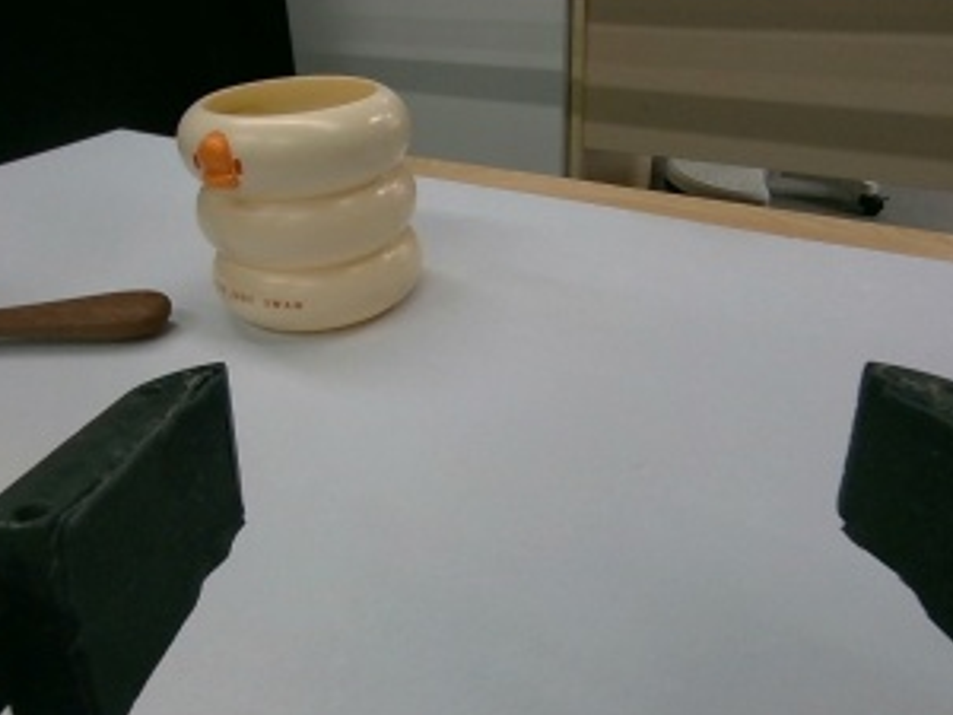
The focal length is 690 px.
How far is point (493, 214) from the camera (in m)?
0.441
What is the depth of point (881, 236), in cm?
43.6
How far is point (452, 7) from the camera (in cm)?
148.3
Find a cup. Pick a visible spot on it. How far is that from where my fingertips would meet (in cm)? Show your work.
Where the fingertips would meet: pixel (532, 389), depth: about 11.2 cm
Cup: pixel (290, 141), depth: about 27.1 cm
Ahead = object depth - fingertip depth = 27.1 - 11.2 = 15.9 cm
Right of the fingertips: about -8.2 cm
Down from the fingertips: about -8.8 cm
Total distance = sqrt(ahead^2 + right^2 + down^2) = sqrt(15.9^2 + (-8.2)^2 + (-8.8)^2) = 19.9 cm
